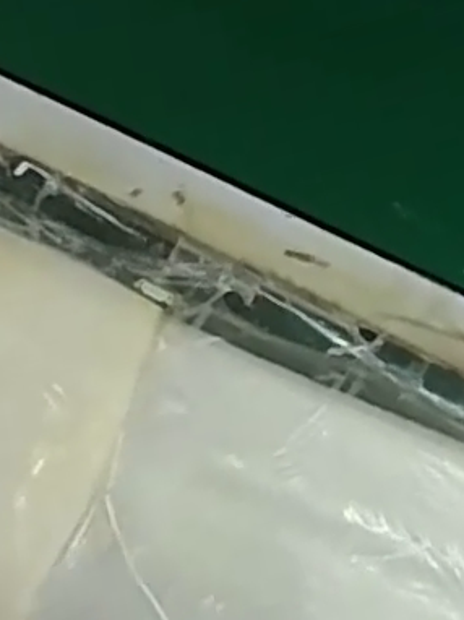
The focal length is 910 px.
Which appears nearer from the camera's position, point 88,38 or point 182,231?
point 182,231

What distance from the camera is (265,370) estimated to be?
0.51 metres

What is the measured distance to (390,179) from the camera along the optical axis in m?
0.82

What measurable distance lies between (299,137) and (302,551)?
16.54 inches

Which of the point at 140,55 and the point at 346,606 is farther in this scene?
the point at 140,55

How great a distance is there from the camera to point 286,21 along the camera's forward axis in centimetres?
71.9

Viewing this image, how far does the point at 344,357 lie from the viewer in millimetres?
515

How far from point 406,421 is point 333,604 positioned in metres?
0.10

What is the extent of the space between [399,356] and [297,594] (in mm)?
136

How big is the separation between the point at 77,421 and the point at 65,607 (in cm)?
9.0

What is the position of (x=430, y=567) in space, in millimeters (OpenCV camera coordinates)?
(104, 132, 481)

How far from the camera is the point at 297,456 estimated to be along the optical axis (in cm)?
49.7

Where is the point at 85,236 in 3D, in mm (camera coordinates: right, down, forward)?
(-86, -45, 543)

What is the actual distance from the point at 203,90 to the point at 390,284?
0.30 m

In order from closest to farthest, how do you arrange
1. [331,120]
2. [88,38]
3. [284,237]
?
1. [284,237]
2. [88,38]
3. [331,120]

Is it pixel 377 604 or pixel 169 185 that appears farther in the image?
pixel 169 185

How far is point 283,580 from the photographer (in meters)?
0.48

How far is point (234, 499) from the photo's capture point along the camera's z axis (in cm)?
49.2

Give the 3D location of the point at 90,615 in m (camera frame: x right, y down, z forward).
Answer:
(-0.068, 0.148, 0.473)

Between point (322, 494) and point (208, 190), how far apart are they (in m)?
0.19

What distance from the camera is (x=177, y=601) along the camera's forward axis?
477 millimetres

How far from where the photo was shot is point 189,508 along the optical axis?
490mm

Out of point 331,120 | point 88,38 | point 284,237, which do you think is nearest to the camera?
point 284,237
